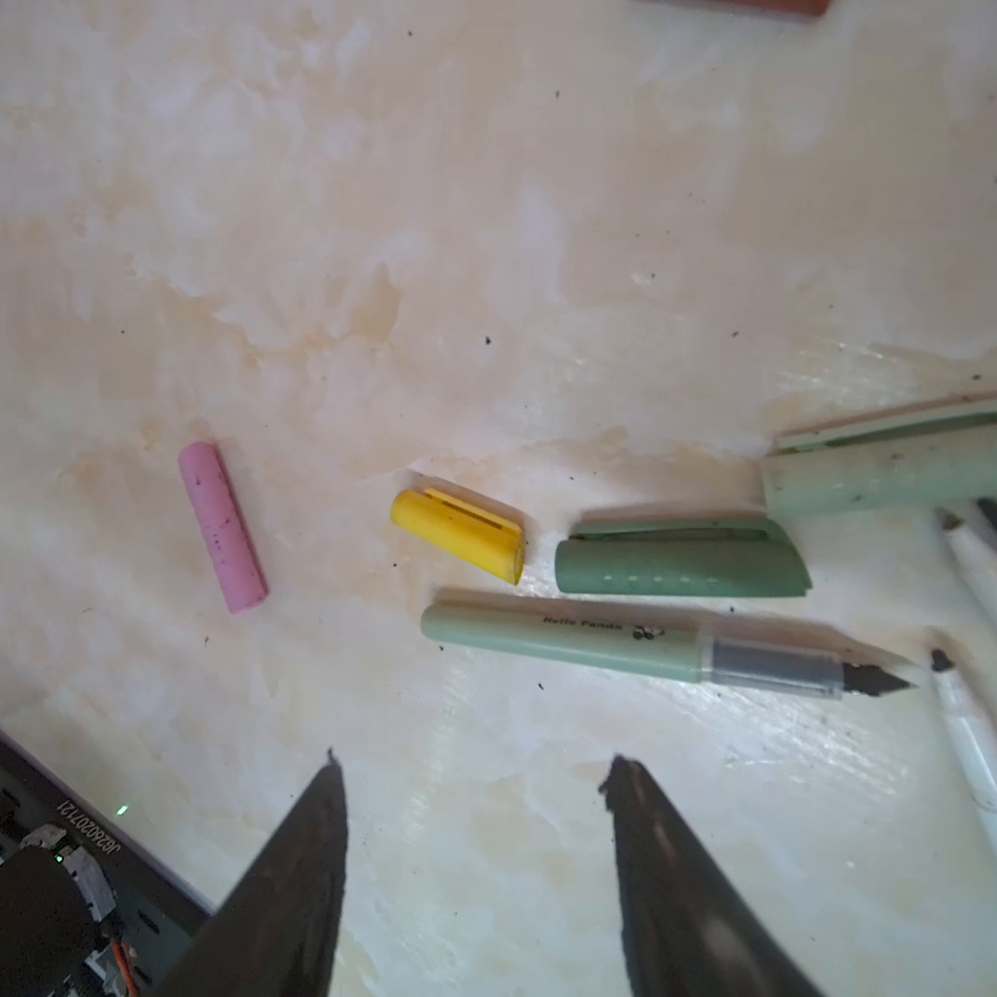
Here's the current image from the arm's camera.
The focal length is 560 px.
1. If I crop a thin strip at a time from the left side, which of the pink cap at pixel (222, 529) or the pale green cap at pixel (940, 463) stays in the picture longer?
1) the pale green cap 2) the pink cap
1
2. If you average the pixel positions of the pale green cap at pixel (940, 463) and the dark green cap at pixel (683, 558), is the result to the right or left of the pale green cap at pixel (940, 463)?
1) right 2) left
2
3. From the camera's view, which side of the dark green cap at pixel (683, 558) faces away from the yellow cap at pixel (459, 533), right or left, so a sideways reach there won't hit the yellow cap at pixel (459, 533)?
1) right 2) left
1
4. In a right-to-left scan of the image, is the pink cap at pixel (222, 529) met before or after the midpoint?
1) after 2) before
1
